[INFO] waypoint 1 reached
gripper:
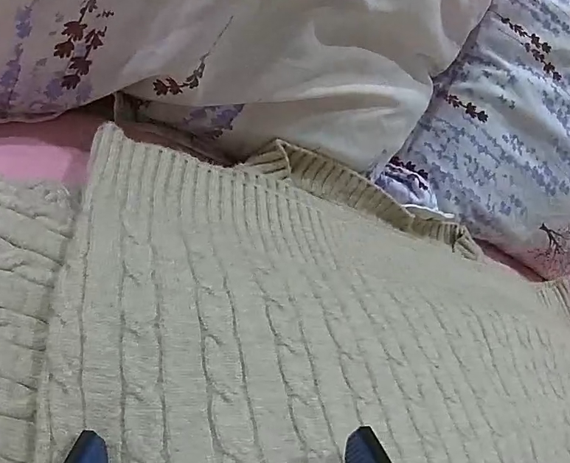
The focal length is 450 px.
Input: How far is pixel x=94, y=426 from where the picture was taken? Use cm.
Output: About 10.2 centimetres from the camera.
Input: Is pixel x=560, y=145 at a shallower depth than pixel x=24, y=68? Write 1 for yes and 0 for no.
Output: 0
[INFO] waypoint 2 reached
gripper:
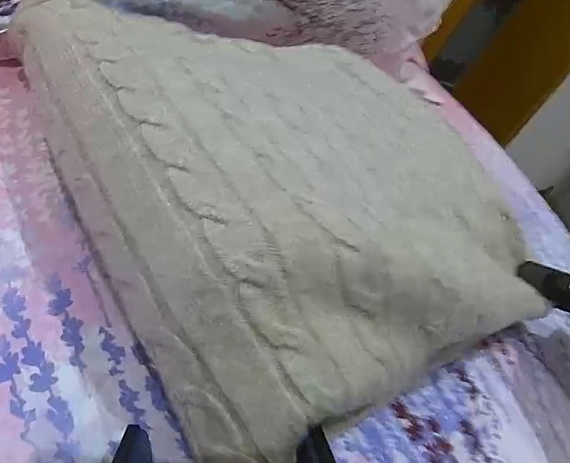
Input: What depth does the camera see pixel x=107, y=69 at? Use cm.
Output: Around 14.9 centimetres.
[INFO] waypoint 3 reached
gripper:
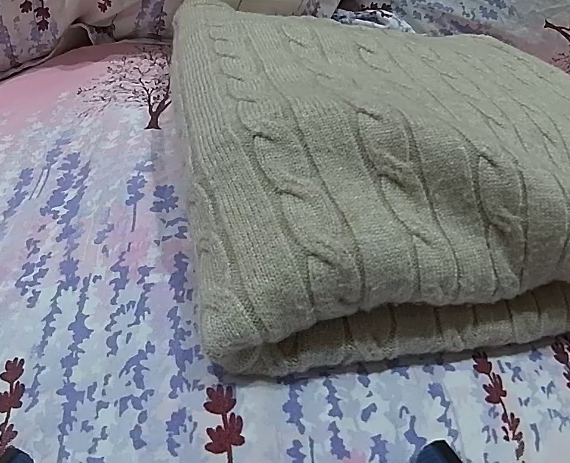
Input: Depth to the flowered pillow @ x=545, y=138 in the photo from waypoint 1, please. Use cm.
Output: 32.4 centimetres from the camera.
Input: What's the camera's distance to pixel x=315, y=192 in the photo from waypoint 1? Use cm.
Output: I'd say 26.1 centimetres.
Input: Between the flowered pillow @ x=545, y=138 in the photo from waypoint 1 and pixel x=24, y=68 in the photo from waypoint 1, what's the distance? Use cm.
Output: It comes to 35.7 centimetres.
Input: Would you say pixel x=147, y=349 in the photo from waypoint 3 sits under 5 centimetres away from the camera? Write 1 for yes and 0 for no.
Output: 0
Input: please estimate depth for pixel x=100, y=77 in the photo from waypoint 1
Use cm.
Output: Close to 17.9 centimetres.
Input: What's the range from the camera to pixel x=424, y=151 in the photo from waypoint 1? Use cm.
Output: 33.0 centimetres.
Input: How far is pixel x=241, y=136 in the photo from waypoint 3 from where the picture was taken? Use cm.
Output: Its depth is about 11.4 centimetres.
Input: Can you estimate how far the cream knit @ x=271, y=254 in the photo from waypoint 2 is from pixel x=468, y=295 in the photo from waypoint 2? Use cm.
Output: About 9.3 centimetres, straight-line.
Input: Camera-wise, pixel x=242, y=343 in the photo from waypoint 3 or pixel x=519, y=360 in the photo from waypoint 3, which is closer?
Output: Pixel x=242, y=343 in the photo from waypoint 3 is nearer.
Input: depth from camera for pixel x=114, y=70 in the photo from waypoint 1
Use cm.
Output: 17.7 centimetres, roughly.
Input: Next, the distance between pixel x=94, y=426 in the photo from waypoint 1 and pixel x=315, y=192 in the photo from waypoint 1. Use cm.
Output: 18.6 centimetres
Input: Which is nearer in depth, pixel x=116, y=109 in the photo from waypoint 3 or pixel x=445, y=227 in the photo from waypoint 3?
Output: That's pixel x=445, y=227 in the photo from waypoint 3.
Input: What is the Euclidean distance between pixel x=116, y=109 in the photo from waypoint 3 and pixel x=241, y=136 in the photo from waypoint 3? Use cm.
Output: approx 14.1 centimetres
